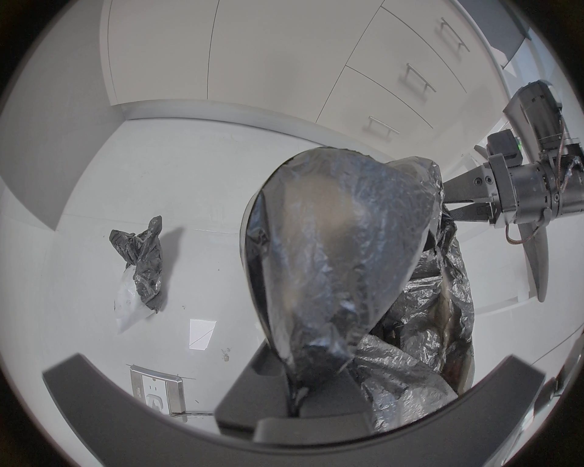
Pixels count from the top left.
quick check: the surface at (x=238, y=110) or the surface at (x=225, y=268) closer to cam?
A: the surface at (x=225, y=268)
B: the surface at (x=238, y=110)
A
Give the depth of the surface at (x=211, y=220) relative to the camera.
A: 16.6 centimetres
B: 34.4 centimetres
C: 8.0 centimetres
B
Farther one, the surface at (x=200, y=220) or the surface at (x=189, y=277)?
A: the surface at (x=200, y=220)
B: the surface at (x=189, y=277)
A
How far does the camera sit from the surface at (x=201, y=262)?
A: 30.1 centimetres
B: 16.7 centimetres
A
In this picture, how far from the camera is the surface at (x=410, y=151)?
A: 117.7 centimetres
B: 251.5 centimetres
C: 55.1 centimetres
C
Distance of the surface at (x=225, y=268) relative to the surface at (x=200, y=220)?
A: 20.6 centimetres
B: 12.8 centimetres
B
